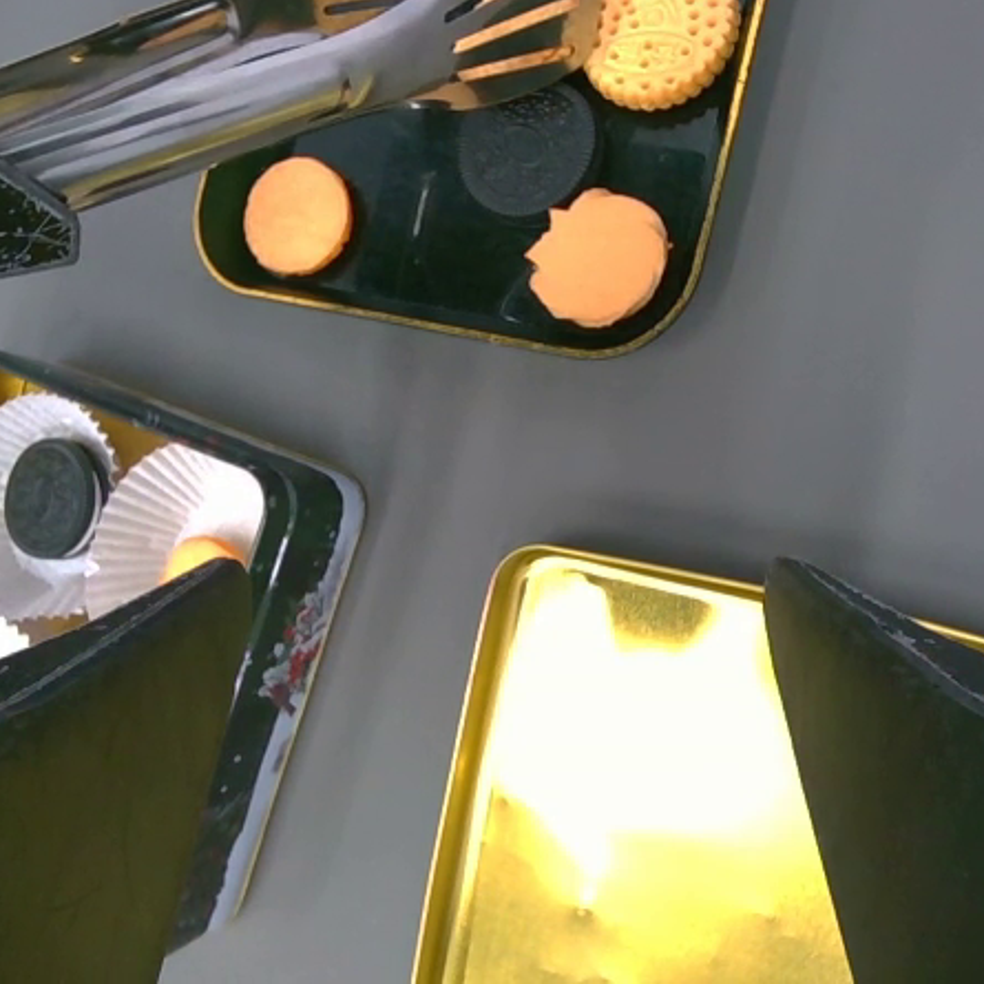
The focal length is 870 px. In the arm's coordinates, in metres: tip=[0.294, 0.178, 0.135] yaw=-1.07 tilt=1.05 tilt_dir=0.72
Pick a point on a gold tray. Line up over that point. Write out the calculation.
Gold tray: pixel (662, 741)
Where the gripper would land: (649, 578)
Error right in the picture: about 0.002 m
Error up in the picture: about -0.048 m
Picture right, in the arm's axes = (cos(yaw), sin(yaw)) = (cos(-1.07), sin(-1.07)) = (0.480, -0.877)
Picture up, in the arm's axes = (-sin(yaw), cos(yaw)) = (0.877, 0.480)
Move = error right * picture right + error up * picture up = 0.002 * (0.480, -0.877) + (-0.048) * (0.877, 0.480) = (-0.041, -0.025) m
New position = tip + move = (0.294, 0.178) + (-0.041, -0.025) = (0.253, 0.153) m
Length of the move = sqrt((-0.041)^2 + (-0.025)^2) = 0.048 m
Already lined up (within 0.02 m)? 0.048 >= 0.02, so no
